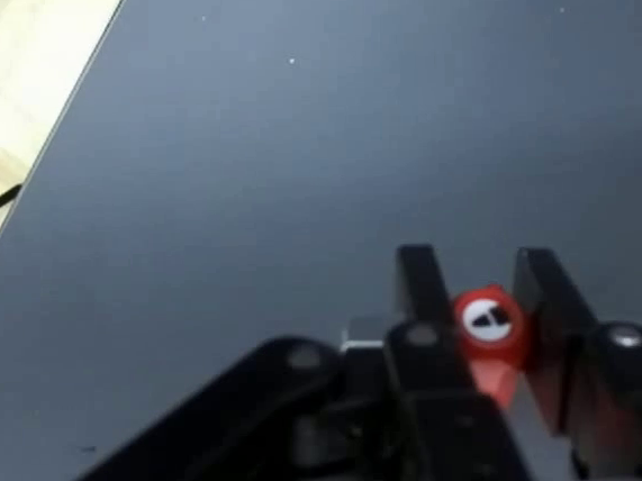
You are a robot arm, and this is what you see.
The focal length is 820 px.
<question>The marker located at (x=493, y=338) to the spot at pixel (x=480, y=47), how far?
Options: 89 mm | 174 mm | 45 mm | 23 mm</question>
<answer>174 mm</answer>
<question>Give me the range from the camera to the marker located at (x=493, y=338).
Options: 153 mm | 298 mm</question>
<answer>153 mm</answer>
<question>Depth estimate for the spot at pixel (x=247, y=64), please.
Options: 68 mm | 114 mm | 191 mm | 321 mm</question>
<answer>321 mm</answer>
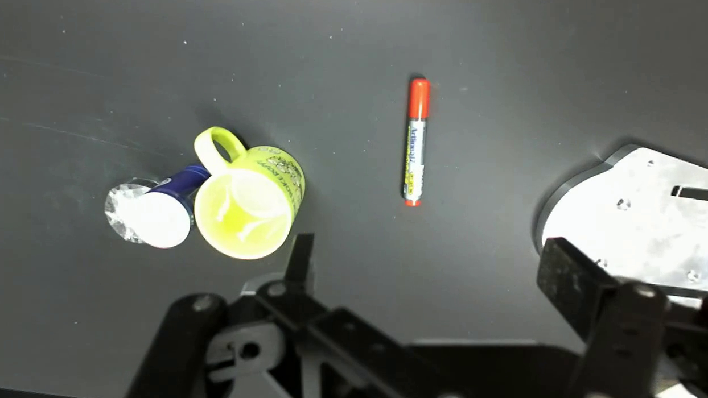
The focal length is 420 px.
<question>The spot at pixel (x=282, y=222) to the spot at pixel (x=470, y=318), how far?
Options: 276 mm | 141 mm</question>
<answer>276 mm</answer>
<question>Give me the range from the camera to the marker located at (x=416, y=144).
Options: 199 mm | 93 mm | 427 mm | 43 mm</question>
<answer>427 mm</answer>
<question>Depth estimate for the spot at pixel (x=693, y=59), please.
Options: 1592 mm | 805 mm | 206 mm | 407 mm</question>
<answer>407 mm</answer>
